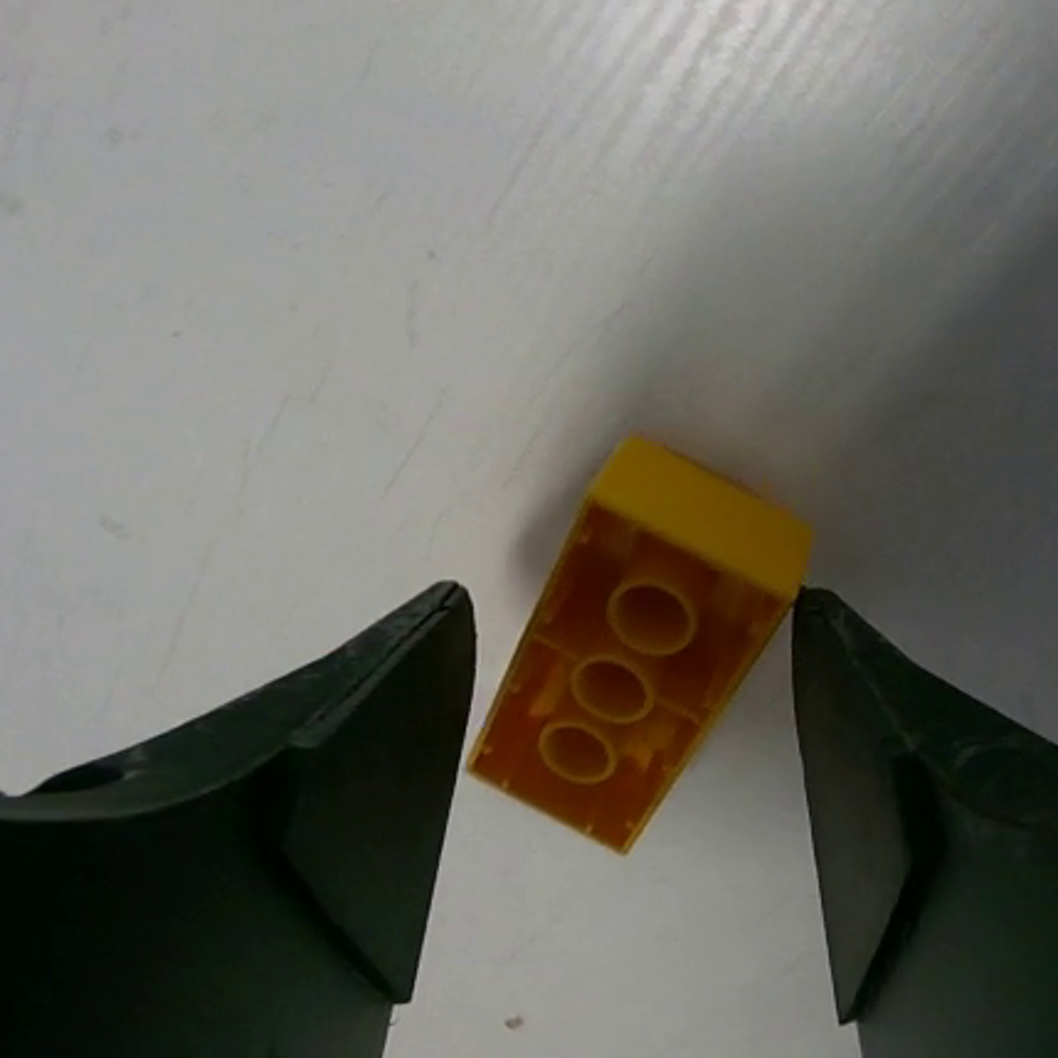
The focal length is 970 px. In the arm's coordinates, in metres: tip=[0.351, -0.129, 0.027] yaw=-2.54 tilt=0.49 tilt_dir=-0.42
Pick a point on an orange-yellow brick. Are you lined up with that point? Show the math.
Orange-yellow brick: at (635, 654)
Going straight down, the gripper lands at: (630, 609)
Gap right in the picture ≈ 0.003 m
Gap up in the picture ≈ -0.002 m
Picture right, in the arm's axes = (cos(yaw), sin(yaw)) = (cos(-2.54), sin(-2.54)) = (-0.824, -0.566)
Picture up, in the arm's axes = (-sin(yaw), cos(yaw)) = (0.566, -0.824)
Move = gap right · picture right + gap up · picture up = 0.003 · (-0.824, -0.566) + (-0.002) · (0.566, -0.824) = (-0.004, 0.000) m
Goal = tip + move = (0.351, -0.129) + (-0.004, 0.000) = (0.347, -0.129) m
Distance to move = √((-0.004)² + 0.000²) = 0.004 m
Lined up (within 0.02 m)? 0.004 < 0.02, so yes
